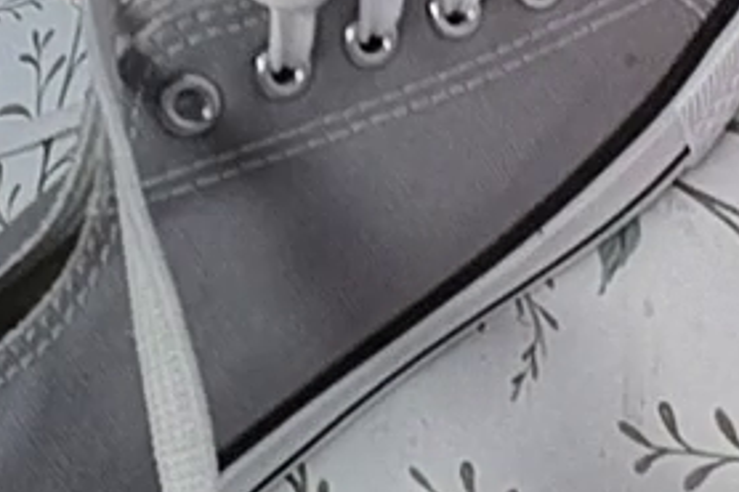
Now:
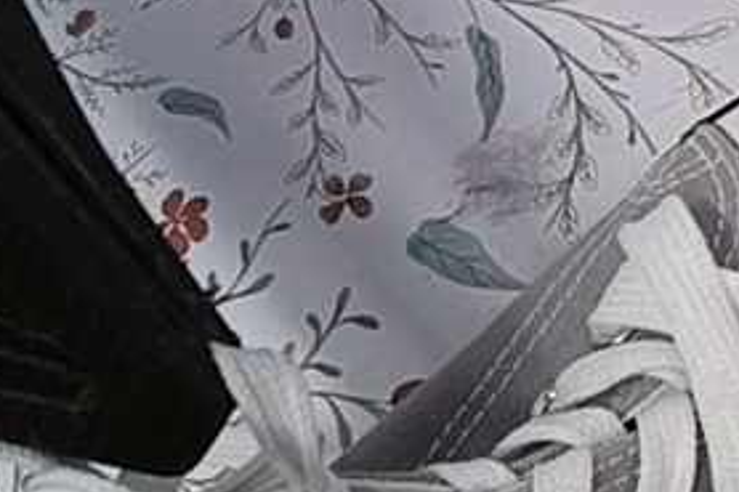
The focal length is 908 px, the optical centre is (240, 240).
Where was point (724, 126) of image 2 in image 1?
out of view
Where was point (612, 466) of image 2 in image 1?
out of view
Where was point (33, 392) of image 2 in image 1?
moved
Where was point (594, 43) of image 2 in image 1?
out of view
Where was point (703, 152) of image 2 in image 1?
out of view
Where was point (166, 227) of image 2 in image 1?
out of view
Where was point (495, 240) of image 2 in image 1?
out of view
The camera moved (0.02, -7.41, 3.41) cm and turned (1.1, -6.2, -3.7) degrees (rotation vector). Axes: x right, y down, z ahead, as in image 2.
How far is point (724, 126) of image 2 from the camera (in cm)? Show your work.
In image 1: out of view, so can't triangulate
Estimated depth ≈ 14.2 cm
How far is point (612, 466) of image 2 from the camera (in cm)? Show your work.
In image 1: out of view, so can't triangulate
Estimated depth ≈ 10.8 cm
